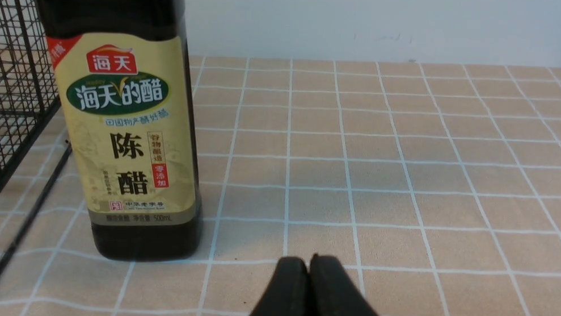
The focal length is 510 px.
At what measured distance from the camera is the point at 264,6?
21.97 inches

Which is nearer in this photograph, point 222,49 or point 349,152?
point 349,152

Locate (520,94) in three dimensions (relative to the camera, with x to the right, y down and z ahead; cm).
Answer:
(25.1, -6.6, 53.6)

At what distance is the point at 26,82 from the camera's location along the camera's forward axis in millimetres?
517

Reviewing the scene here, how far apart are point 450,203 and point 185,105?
0.726ft

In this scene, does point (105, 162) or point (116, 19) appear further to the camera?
point (105, 162)

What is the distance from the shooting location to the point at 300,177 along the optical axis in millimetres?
410

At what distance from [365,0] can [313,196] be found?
0.263 metres

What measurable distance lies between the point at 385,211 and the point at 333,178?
0.169 feet

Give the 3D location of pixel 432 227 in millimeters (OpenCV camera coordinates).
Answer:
(109, 49, 367)

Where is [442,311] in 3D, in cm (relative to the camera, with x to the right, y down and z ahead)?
(9.7, 9.2, 30.6)

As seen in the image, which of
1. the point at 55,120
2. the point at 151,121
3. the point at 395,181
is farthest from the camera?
the point at 55,120

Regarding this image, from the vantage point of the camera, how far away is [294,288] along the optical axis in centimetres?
9.7

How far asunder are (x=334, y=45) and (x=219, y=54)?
0.430ft

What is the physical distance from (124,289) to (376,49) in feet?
1.297

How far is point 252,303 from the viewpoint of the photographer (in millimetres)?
307

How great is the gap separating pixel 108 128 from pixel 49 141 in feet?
0.665

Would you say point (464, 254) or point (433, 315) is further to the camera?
point (464, 254)

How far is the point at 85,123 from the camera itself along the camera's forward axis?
0.265 meters

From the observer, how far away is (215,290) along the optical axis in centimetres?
31.5

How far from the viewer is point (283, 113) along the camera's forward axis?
0.491m

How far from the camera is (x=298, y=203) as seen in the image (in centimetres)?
38.3

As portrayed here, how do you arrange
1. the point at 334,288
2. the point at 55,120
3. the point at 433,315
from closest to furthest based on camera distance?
the point at 334,288 → the point at 433,315 → the point at 55,120
